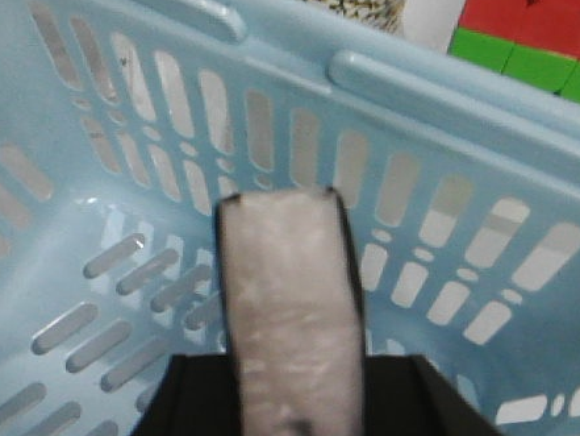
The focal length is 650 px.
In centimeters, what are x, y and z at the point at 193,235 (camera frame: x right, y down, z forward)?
(-5.4, 1.0, 36.4)

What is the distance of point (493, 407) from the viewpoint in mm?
307

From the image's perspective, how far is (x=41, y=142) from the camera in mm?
322

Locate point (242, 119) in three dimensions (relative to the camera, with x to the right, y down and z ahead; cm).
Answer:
(-1.8, -3.8, 24.9)

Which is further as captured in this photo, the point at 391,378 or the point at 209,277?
the point at 209,277

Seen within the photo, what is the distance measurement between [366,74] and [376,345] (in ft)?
0.591

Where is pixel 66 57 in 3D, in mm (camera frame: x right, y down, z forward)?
(-94, -67, 275)

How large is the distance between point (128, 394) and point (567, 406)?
0.683ft

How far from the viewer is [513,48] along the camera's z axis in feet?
1.027

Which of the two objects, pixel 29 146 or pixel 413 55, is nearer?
pixel 413 55

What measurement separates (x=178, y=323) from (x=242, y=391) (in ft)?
0.860

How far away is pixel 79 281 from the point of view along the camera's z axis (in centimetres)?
35.7

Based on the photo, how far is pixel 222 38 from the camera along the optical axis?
219 millimetres

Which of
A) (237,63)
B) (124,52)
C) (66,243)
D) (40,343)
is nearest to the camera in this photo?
(237,63)

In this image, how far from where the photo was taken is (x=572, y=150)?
18.5 centimetres

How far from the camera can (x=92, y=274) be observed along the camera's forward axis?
1.179 ft

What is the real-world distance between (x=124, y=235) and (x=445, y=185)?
0.674 ft

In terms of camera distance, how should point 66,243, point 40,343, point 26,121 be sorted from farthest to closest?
1. point 66,243
2. point 40,343
3. point 26,121

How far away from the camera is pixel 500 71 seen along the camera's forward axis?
1.071ft

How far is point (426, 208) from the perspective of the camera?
0.785 feet

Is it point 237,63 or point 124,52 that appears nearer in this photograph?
point 237,63

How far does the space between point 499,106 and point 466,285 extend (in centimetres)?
10.4

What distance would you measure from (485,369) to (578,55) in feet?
0.508
